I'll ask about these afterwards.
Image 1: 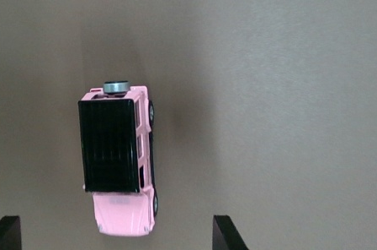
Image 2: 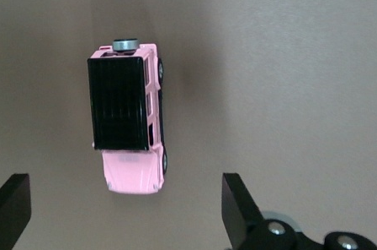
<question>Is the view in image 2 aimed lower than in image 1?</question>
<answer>yes</answer>
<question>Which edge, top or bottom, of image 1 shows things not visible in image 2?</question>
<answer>top</answer>
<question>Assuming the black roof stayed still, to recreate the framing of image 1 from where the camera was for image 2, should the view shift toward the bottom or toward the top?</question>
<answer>toward the top</answer>
